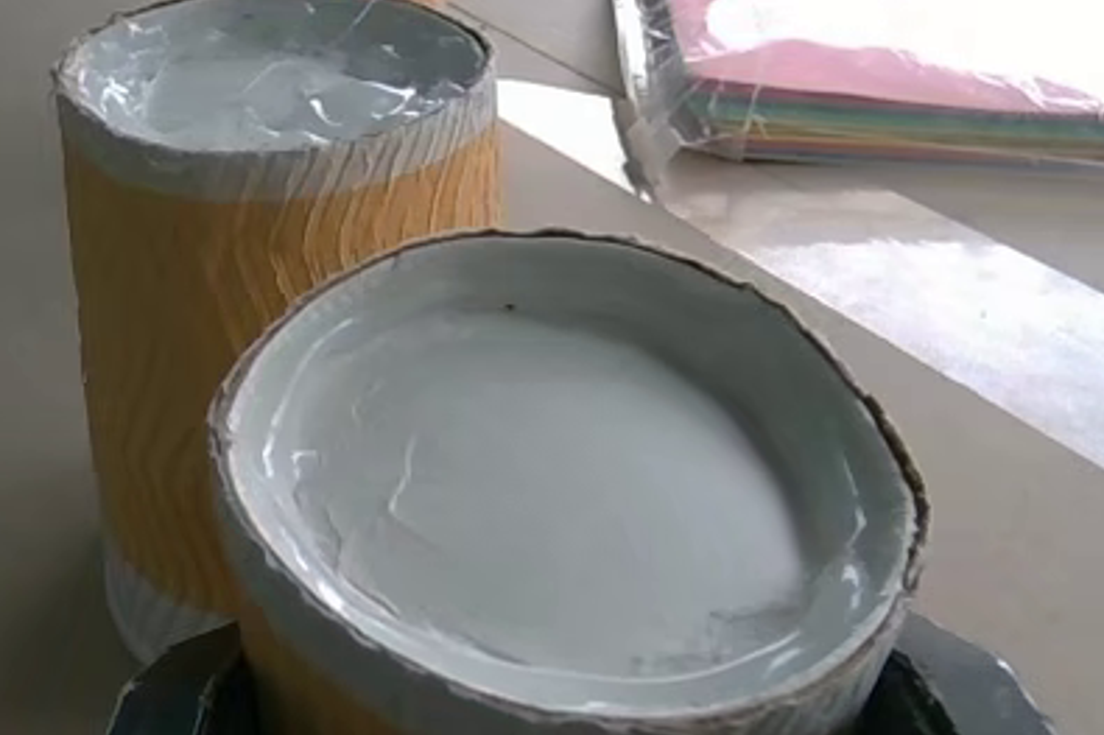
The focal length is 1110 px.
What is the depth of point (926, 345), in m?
0.225
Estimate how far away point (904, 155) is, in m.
0.277
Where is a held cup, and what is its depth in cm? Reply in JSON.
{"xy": [571, 686], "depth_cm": 6.9}
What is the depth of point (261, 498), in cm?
8.1
